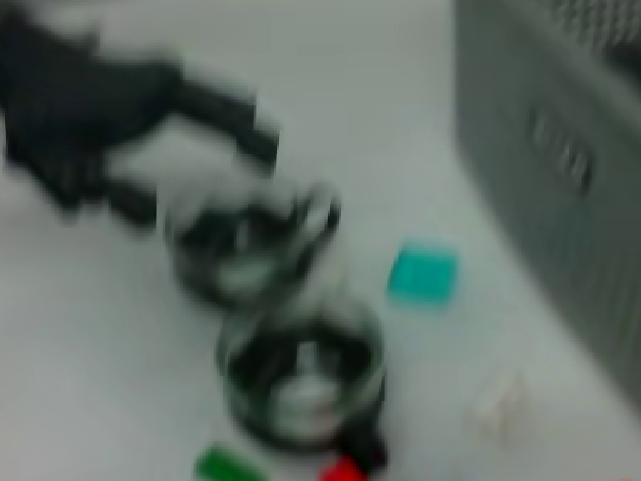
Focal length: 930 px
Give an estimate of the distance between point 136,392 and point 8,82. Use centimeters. 16.5 centimeters
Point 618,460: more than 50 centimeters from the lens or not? no
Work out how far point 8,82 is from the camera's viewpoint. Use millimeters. 436 millimeters
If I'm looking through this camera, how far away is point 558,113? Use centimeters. 40.8 centimeters
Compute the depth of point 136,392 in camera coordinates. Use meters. 0.478 meters
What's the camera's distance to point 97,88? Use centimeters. 43.1 centimeters
